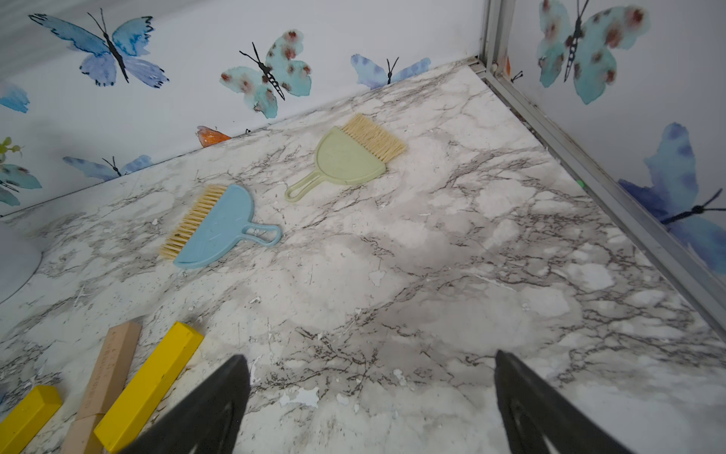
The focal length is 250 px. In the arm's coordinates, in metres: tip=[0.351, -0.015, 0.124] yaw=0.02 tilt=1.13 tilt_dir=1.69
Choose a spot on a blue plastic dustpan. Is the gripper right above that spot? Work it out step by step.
Blue plastic dustpan: pixel (220, 231)
Spot straight below the gripper: (398, 403)
Offset right in the picture ≈ -0.211 m
Offset up in the picture ≈ 0.168 m
Picture right, in the arm's axes = (cos(yaw), sin(yaw)) = (cos(0.02), sin(0.02)) = (1.000, 0.020)
Picture up, in the arm's axes = (-sin(yaw), cos(yaw)) = (-0.020, 1.000)
Move = offset right × picture right + offset up × picture up = -0.211 × (1.000, 0.020) + 0.168 × (-0.020, 1.000) = (-0.214, 0.164) m
Goal = tip + move = (0.351, -0.015) + (-0.214, 0.164) = (0.137, 0.149) m
Distance to move = √((-0.214)² + 0.164²) = 0.270 m
Lined up (within 0.02 m)? 0.270 ≥ 0.02, so no
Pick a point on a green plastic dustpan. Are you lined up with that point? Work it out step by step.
Green plastic dustpan: pixel (350, 161)
Spot straight below the gripper: (398, 403)
Offset right in the picture ≈ -0.044 m
Offset up in the picture ≈ 0.246 m
Picture right, in the arm's axes = (cos(yaw), sin(yaw)) = (cos(0.02), sin(0.02)) = (1.000, 0.020)
Picture up, in the arm's axes = (-sin(yaw), cos(yaw)) = (-0.020, 1.000)
Move = offset right × picture right + offset up × picture up = -0.044 × (1.000, 0.020) + 0.246 × (-0.020, 1.000) = (-0.049, 0.245) m
Goal = tip + move = (0.351, -0.015) + (-0.049, 0.245) = (0.302, 0.230) m
Distance to move = √((-0.049)² + 0.245²) = 0.250 m
Lined up (within 0.02 m)? 0.250 ≥ 0.02, so no
